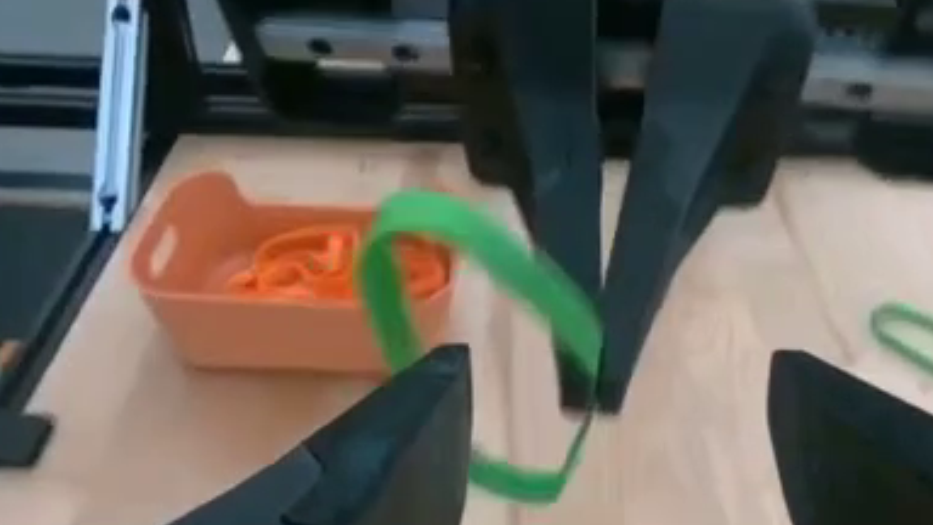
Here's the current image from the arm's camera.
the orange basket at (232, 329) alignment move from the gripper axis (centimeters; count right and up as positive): -15.9, -11.0
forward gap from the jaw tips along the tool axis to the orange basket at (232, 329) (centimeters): 23.3
